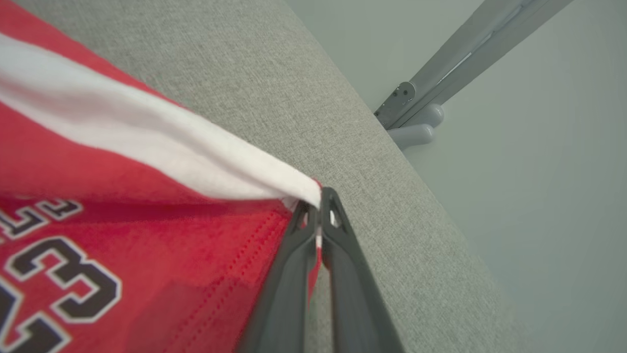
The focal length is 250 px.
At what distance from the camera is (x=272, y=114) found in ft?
0.543

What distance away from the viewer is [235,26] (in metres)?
0.187

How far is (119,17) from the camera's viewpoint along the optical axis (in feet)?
0.469

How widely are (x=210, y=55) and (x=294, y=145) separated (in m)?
0.080

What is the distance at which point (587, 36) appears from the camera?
10.46 inches

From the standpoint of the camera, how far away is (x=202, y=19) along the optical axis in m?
0.174

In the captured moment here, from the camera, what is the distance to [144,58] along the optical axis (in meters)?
0.138

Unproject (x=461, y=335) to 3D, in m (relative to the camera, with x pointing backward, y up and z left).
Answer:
(-0.185, -0.118, -0.109)

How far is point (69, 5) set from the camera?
13.2cm

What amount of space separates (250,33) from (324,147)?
107mm

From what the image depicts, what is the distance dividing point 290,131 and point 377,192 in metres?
0.073

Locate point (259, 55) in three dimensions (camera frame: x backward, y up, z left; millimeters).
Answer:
(-184, 89, 40)

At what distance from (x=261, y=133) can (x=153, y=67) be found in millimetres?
70

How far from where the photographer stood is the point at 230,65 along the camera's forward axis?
166mm

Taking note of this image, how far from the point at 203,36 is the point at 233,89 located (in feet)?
0.153

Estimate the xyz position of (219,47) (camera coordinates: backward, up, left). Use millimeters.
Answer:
(-170, 88, 64)

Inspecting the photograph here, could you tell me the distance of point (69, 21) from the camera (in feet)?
0.420
